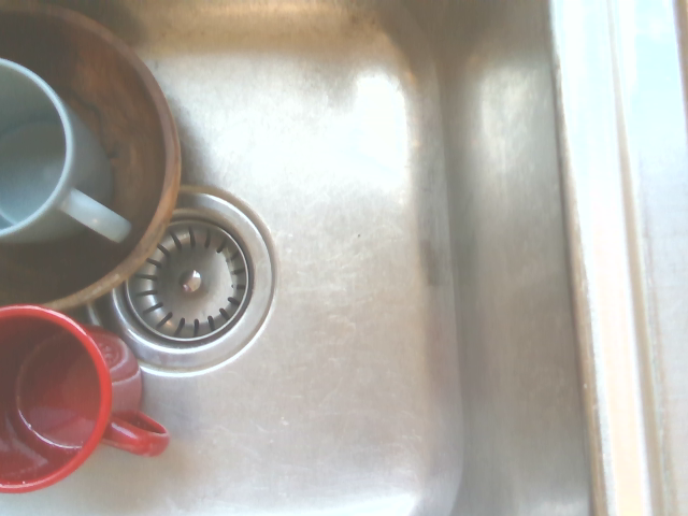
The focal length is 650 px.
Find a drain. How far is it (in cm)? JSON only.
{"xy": [189, 290], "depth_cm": 42.2}
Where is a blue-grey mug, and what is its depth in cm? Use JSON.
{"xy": [34, 160], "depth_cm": 39.8}
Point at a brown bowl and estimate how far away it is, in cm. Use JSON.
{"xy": [97, 74], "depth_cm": 39.3}
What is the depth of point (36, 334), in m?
0.375
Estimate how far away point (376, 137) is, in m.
0.423
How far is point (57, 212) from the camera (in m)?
0.350
